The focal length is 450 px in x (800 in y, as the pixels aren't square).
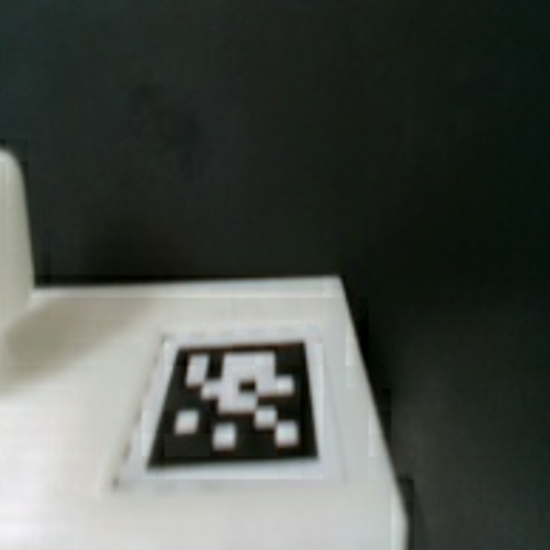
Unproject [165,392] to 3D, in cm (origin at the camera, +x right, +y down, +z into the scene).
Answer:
(-1.6, 1.0, 6.5)

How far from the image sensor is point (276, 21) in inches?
3.10

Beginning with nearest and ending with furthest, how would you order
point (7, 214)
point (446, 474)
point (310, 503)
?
1. point (310, 503)
2. point (7, 214)
3. point (446, 474)

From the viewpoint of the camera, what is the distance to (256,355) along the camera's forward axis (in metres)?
0.071

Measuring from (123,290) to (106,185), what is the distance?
1.2 centimetres

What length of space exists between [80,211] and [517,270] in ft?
0.273

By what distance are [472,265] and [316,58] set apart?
3.7 centimetres

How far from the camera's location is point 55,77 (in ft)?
0.270

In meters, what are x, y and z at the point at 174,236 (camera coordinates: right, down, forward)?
(-0.019, -0.004, 0.086)

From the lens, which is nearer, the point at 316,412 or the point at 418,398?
the point at 316,412

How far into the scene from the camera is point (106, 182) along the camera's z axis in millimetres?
85

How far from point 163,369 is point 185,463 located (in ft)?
0.053

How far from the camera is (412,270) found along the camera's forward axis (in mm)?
85

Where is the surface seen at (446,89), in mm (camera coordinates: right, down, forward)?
(31, -19, 79)

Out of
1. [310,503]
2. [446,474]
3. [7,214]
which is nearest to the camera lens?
[310,503]

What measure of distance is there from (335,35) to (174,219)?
0.117ft

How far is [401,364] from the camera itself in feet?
0.291

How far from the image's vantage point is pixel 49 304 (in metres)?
0.085

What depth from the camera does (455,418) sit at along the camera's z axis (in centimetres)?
9.0

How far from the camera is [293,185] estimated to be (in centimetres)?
8.4

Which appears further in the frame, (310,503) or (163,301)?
(163,301)

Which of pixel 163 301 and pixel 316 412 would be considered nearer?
pixel 316 412
